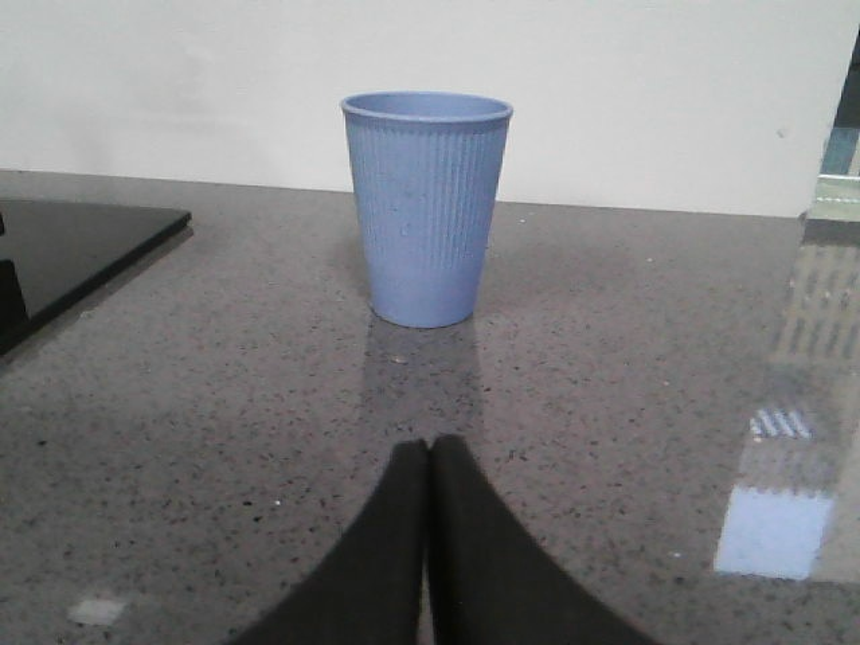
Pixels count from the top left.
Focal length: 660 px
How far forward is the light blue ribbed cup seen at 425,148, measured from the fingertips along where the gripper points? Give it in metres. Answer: 0.192 m in the pointing direction.
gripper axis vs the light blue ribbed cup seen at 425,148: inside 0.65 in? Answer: No.
